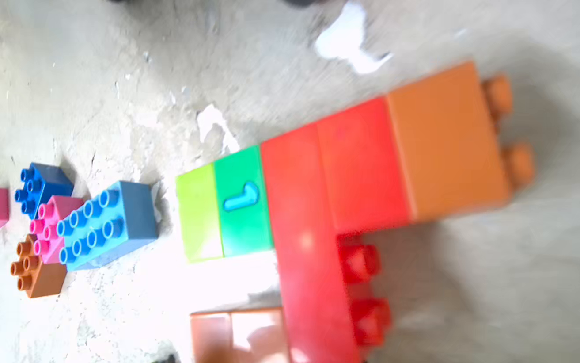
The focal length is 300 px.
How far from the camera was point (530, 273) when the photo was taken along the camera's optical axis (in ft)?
0.297

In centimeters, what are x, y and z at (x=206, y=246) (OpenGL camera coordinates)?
(-3.0, -2.1, -10.0)

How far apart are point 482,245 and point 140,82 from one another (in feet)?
0.628

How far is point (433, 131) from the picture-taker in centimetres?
8.0

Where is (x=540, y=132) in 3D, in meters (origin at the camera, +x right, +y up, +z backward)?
(0.071, 0.012, -0.095)

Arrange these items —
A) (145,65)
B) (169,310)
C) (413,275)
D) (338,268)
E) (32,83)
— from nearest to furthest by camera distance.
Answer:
(338,268)
(413,275)
(169,310)
(145,65)
(32,83)

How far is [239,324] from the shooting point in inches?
3.61

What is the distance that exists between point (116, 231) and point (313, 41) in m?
0.127

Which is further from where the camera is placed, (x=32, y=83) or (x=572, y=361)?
(x=32, y=83)

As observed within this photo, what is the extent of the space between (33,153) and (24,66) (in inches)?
3.56

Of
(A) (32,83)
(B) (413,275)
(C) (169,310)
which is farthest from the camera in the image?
(A) (32,83)

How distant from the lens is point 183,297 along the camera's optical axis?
0.481 ft

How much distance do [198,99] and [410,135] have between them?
0.378 feet

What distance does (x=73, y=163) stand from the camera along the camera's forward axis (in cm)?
21.2

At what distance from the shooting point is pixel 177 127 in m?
0.164

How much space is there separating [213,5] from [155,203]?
104 mm

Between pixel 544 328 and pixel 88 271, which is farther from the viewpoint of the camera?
pixel 88 271

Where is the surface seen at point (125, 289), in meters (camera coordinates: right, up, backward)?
(-0.101, -0.062, -0.168)

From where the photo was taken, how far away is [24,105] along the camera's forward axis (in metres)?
0.266

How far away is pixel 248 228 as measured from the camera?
0.308 ft

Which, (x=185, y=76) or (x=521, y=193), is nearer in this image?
(x=521, y=193)

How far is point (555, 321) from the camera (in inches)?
3.41

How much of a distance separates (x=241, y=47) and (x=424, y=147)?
10.4 centimetres
